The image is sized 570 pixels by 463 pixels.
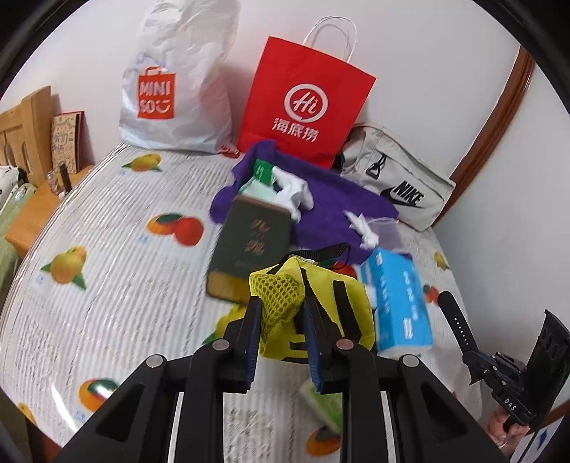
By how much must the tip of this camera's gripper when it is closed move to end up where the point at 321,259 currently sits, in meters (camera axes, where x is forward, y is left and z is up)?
(0.058, -0.035, 0.024)

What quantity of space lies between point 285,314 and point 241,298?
13.1 centimetres

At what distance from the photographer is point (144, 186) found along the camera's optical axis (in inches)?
12.00

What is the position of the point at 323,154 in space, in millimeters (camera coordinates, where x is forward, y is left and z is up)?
(460, -95, 210)

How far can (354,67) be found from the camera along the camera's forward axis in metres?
0.300

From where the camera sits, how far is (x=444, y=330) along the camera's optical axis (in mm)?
332

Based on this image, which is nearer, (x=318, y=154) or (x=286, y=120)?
(x=286, y=120)

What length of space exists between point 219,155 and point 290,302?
405mm

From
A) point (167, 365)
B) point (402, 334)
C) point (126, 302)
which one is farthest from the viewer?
point (402, 334)

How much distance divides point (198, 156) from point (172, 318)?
0.332 meters

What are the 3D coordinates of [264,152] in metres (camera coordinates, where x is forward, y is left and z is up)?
(0.424, 0.036, 0.196)

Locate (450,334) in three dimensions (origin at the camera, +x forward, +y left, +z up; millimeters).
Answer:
(330, -354, -183)

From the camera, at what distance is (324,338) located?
0.272 feet

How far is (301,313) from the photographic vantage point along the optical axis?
0.119 meters

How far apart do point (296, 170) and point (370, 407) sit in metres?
0.461

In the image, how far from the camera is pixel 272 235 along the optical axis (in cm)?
24.5

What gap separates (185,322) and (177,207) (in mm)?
179

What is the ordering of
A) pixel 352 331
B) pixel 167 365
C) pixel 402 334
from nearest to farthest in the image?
pixel 167 365
pixel 352 331
pixel 402 334

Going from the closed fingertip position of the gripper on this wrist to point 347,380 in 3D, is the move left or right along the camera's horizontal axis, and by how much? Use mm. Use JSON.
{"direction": "right", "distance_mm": 22}

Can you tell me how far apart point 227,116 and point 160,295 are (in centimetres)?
36.8

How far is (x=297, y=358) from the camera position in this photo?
4.70 inches

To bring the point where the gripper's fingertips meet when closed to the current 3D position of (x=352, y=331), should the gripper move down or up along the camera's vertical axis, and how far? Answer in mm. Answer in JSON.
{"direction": "down", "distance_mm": 26}

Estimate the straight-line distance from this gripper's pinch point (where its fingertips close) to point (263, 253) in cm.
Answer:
10.1

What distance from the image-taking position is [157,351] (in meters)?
0.180

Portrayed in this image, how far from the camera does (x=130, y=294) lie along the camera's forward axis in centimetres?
20.4

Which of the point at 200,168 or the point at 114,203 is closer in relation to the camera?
the point at 114,203

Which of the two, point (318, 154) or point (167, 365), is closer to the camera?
point (167, 365)
